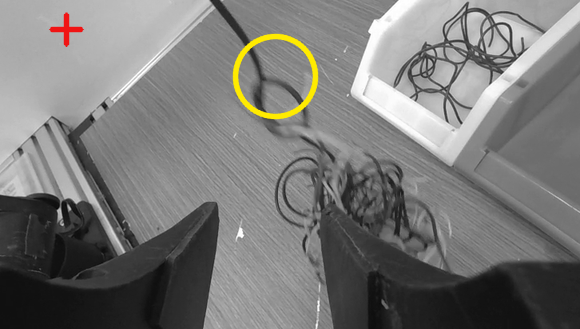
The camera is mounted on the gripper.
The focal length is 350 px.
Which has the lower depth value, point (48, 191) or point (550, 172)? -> It's point (550, 172).
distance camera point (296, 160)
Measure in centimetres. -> The depth is 37.2 centimeters.
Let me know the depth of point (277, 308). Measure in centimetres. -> It's about 31.0 centimeters away.
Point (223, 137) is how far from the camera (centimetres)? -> 41.8 centimeters from the camera.
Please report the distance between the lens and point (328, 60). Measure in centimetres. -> Looks like 41.7 centimeters.
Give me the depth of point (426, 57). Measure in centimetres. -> 35.0 centimeters, roughly.
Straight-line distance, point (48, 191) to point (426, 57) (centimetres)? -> About 52.1 centimeters apart.
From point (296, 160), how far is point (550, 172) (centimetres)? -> approx 22.2 centimeters
